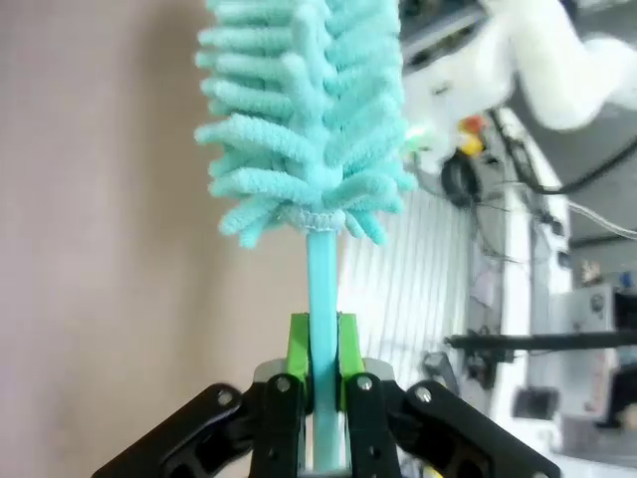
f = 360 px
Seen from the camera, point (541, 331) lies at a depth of 31.6 in.
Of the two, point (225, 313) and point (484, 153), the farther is point (484, 153).
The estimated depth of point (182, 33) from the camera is 11.6 in.
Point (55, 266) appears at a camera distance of 8.4 in.
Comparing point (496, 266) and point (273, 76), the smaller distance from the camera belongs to point (273, 76).
